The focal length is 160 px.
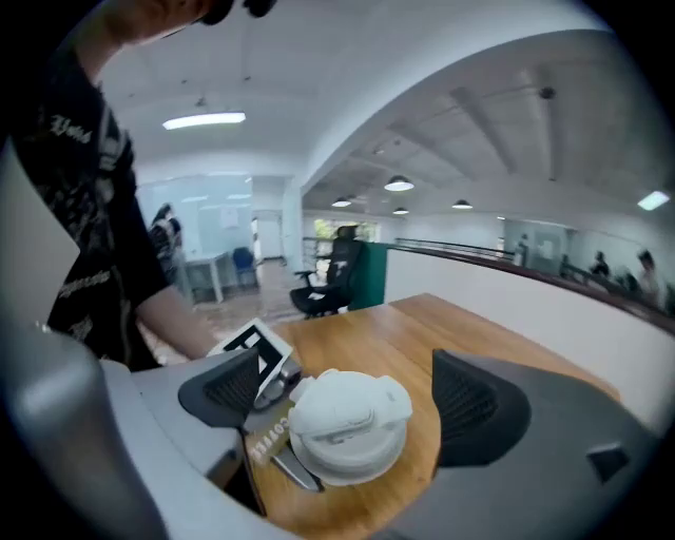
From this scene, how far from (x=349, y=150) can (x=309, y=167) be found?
144.2 centimetres

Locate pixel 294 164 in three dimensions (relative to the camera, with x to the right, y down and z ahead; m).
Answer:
(-1.037, -2.470, 3.164)

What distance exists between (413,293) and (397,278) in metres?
0.169

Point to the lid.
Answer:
(343, 423)

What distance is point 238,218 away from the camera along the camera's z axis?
9.998 feet

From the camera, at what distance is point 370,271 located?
56.04 inches

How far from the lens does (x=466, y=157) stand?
3256 millimetres

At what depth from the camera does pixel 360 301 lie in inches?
63.08

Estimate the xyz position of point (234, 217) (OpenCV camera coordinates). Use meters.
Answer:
(-2.294, -1.176, 2.996)

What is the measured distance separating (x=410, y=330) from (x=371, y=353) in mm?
190

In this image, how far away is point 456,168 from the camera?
3916 millimetres

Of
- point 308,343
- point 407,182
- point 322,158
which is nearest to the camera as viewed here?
point 308,343

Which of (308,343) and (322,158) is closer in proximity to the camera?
(308,343)

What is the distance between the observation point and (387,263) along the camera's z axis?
45.67 inches

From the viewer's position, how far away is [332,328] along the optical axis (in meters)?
0.513

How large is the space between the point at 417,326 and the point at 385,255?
2.484ft

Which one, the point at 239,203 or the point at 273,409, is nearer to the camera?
the point at 273,409

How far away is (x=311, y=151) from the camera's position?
269.7cm
